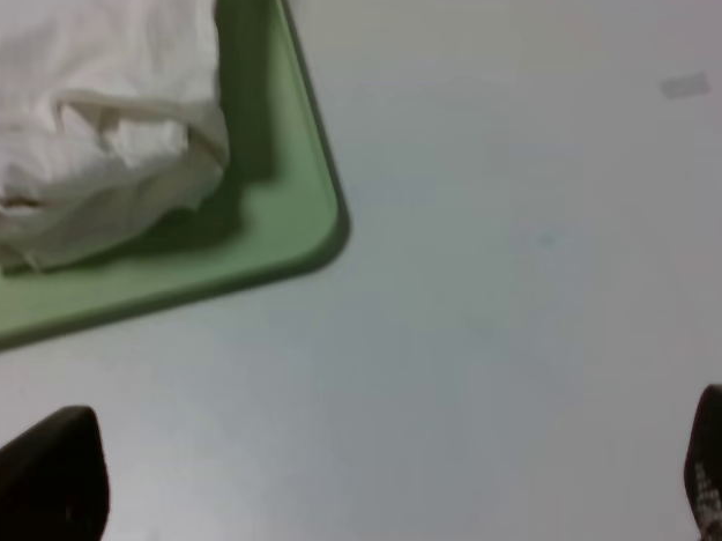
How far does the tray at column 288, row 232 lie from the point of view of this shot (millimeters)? 393 millimeters
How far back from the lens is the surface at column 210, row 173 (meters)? 0.390 meters
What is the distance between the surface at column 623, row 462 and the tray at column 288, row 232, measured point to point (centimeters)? 20.6 centimeters
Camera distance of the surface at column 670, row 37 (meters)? 0.442 meters
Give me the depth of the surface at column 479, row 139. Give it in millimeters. 414 millimeters
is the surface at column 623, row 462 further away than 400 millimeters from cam no
